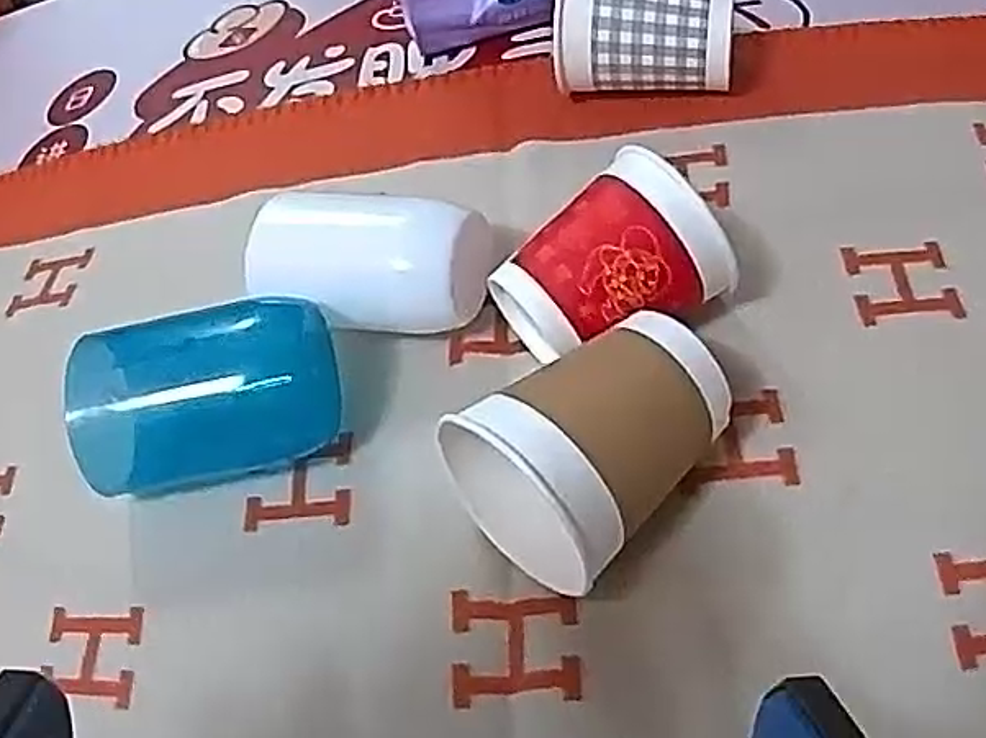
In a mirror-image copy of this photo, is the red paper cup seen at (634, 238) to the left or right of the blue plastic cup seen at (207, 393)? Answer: left
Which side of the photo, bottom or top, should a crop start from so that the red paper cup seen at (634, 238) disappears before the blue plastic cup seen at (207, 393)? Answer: top
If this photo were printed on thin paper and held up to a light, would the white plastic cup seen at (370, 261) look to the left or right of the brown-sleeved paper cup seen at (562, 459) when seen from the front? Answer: left
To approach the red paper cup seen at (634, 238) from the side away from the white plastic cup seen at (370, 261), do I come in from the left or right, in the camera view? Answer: right
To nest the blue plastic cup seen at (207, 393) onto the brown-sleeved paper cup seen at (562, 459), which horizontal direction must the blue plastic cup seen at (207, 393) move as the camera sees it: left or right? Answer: right
